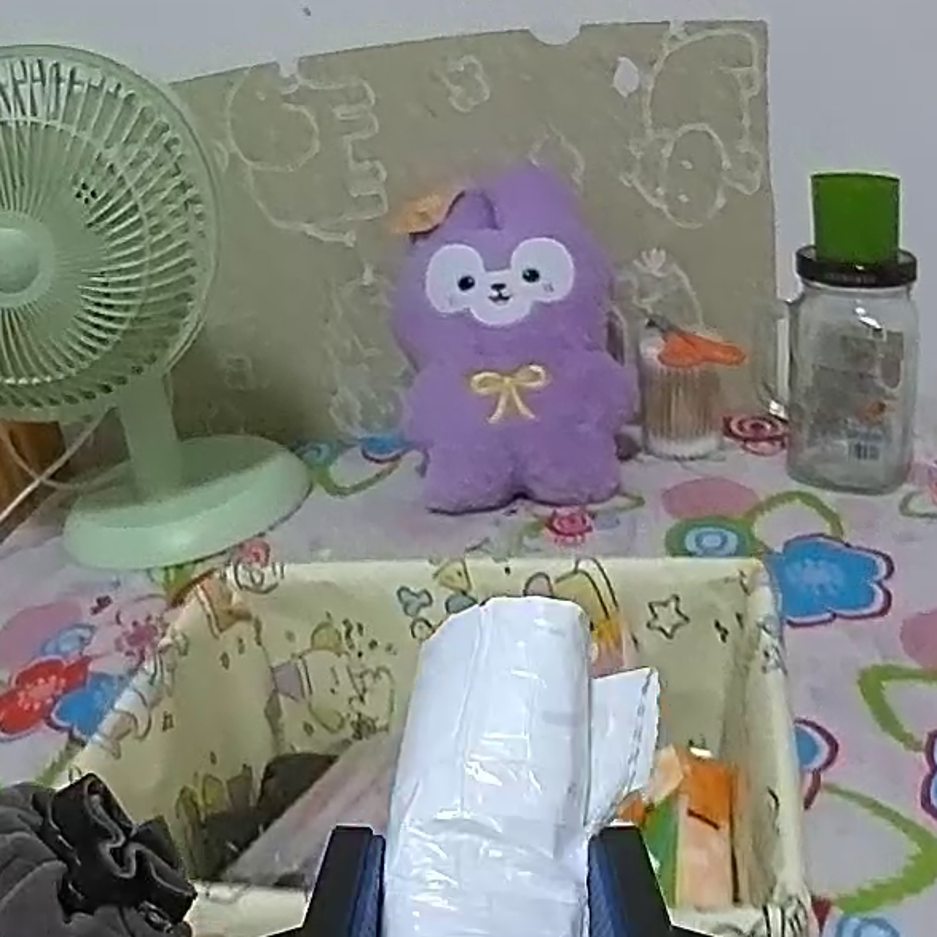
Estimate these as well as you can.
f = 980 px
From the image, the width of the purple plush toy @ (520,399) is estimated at 0.12 m.
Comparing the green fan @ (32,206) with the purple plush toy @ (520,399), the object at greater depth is the purple plush toy.
